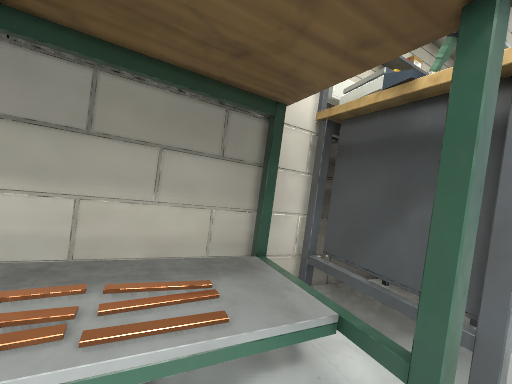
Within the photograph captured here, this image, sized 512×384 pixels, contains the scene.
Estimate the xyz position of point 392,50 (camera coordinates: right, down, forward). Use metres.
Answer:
(0.325, -0.337, 0.539)

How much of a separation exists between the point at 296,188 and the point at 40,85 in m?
0.974

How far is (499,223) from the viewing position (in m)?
0.526

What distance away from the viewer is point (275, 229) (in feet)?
3.480

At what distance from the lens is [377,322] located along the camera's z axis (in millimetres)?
915

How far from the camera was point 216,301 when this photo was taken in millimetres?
544

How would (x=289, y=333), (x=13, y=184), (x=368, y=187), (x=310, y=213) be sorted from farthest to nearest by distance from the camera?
(x=310, y=213), (x=368, y=187), (x=13, y=184), (x=289, y=333)

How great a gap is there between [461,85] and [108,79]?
90.5 cm

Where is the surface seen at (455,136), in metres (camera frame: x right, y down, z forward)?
(0.341, -0.095, 0.388)

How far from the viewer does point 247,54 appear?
63.4 cm

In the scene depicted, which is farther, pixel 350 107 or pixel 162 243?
pixel 350 107

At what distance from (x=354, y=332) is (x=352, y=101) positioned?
0.818 meters

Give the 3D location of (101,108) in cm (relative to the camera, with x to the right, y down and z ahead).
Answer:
(-49.1, -26.5, 72.0)

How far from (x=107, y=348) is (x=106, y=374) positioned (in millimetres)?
35

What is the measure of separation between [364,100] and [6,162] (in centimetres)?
117.0

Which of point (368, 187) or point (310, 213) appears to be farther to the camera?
point (310, 213)

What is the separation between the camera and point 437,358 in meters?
0.376

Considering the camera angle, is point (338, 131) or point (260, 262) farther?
point (338, 131)

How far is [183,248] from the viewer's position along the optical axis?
872 mm

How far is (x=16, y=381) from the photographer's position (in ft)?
0.948

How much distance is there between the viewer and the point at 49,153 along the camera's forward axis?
2.199ft

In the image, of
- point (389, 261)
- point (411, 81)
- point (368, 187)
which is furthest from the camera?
point (368, 187)

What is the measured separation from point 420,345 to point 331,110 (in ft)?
2.931
